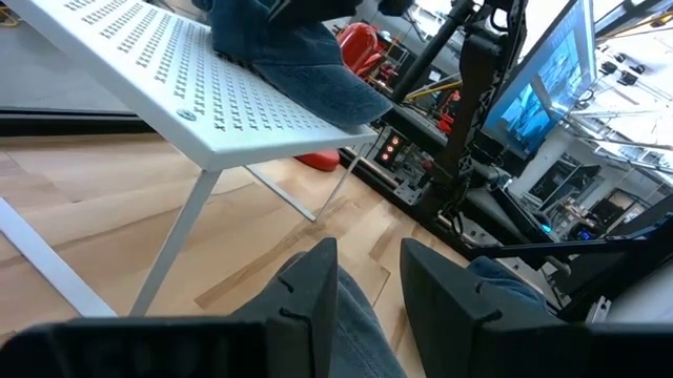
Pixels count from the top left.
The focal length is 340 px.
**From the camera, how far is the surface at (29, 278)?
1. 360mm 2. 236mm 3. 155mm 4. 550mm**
2

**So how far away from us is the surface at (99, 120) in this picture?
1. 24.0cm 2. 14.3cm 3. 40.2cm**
3

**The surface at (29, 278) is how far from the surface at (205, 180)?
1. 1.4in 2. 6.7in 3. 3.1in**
2

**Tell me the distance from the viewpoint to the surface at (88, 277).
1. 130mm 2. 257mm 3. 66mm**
2

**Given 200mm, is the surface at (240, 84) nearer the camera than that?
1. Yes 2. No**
2

